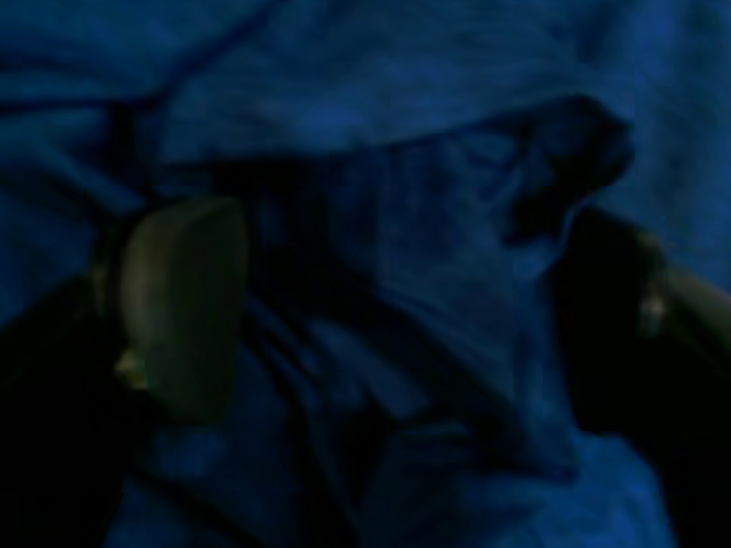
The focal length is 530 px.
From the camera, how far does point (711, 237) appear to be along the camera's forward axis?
0.107m

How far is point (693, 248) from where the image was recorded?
0.352ft

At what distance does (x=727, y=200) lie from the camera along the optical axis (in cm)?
10.7

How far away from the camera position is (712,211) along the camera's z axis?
10.7cm

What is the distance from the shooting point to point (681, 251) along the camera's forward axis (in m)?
0.108

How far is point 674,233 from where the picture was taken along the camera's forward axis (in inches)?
4.22

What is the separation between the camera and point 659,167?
0.349ft

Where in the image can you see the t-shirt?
[399, 229]

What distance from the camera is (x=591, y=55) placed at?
0.343 feet
